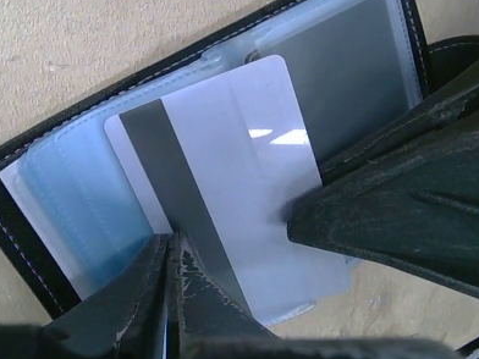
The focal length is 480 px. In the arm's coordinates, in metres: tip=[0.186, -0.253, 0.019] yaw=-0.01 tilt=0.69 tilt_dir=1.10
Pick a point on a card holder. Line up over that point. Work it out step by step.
Card holder: at (23, 164)
Spot straight below the gripper: (160, 233)
Offset right in the image: about -0.040 m
Offset up in the image: about 0.028 m
Image right, in the arm's axes = (cos(yaw), sin(yaw)) = (cos(-0.01), sin(-0.01)) = (1.000, -0.010)
Image up, in the arm's axes = (-sin(yaw), cos(yaw)) = (0.010, 1.000)
Move = offset right * image right + offset up * image up = -0.040 * (1.000, -0.010) + 0.028 * (0.010, 1.000) = (-0.040, 0.028) m
Goal = tip + move = (0.186, -0.253) + (-0.040, 0.028) = (0.146, -0.225) m
Length of the move = sqrt((-0.040)^2 + 0.028^2) = 0.049 m
Already lined up (within 0.02 m)? 0.049 >= 0.02, so no
